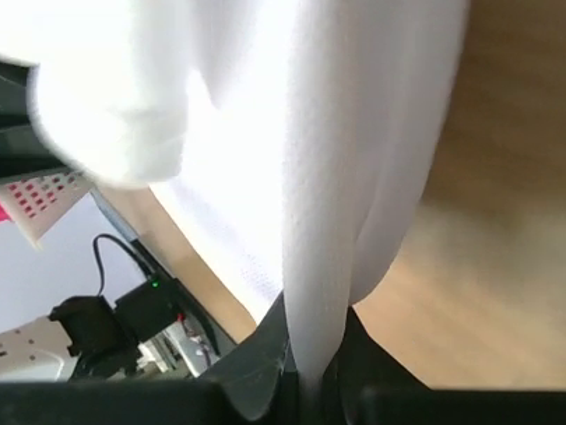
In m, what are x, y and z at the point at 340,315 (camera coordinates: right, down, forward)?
(0.011, 0.019, 0.101)

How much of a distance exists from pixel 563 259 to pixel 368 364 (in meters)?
0.055

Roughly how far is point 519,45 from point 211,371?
78 millimetres

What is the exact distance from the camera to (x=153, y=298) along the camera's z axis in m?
0.654

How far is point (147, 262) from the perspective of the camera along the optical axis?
27.96 inches

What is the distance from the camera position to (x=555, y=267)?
118 millimetres

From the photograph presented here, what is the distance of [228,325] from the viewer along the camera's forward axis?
0.525 m

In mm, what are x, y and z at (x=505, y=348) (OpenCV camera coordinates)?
(64, 39, 151)

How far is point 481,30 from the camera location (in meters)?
0.102

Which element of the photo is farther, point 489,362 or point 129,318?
point 129,318

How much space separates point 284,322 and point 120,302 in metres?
0.578

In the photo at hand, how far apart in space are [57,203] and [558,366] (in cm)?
60.4

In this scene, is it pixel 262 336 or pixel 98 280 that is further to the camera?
pixel 98 280

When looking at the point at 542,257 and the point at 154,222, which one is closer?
the point at 542,257

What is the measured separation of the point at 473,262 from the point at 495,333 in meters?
0.025

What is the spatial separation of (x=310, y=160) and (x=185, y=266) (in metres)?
0.487

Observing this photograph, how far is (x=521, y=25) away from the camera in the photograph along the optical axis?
9.4 cm

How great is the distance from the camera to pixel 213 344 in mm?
634

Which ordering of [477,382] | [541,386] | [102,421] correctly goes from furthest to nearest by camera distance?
[477,382] > [541,386] > [102,421]

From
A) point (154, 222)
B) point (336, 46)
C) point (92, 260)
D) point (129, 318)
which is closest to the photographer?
point (336, 46)

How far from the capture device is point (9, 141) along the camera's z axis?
261 millimetres

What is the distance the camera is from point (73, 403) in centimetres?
3.5

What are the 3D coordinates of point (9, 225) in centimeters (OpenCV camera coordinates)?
(-41.2, 2.1, 85.5)
